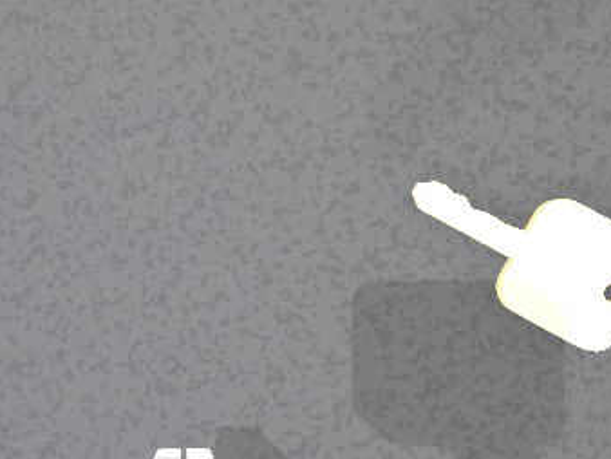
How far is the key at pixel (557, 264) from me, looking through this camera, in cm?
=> Somewhere near 17.5cm.
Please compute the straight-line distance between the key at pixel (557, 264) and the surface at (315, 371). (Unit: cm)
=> Estimated: 5.6cm.
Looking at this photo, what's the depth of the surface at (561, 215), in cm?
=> Around 17.5cm.
